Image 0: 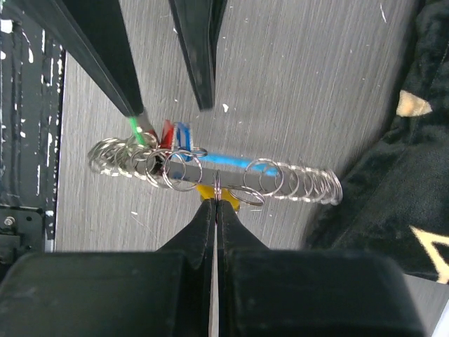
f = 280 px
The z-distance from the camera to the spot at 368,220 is 33.3 centimetres.
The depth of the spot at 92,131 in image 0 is 33.2 centimetres.
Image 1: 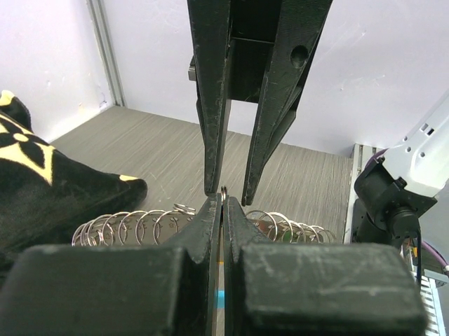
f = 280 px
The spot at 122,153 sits 65.4 centimetres from the camera.
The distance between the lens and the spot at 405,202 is 33.8 centimetres.
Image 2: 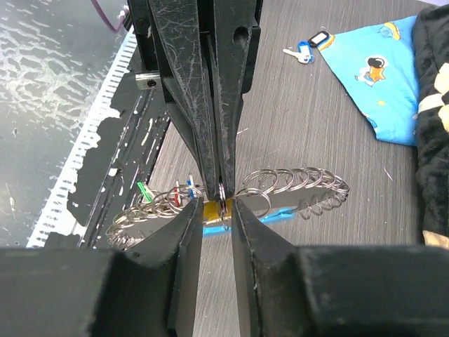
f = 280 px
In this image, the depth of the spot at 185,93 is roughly 13.2 centimetres.
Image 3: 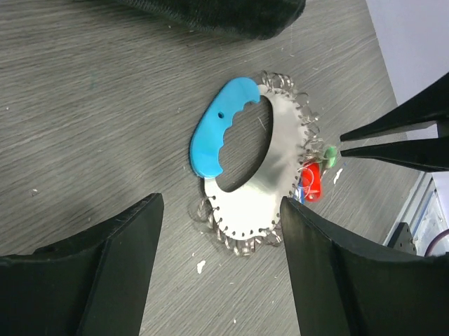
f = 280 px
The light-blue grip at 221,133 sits 24.7 centimetres from the camera.
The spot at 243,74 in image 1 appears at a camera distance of 17.3 centimetres.
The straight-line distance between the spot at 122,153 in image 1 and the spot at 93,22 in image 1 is 39.5 centimetres.
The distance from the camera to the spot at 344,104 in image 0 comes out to 38.2 centimetres.
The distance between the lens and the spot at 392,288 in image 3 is 5.3 centimetres.
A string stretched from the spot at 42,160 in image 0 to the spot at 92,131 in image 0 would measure 7.0 centimetres.
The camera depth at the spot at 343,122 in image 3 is 39.6 centimetres.
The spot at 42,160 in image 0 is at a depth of 33.1 centimetres.
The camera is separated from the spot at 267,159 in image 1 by 14.8 centimetres.
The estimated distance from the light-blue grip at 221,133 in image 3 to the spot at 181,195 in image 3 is 6.7 centimetres.
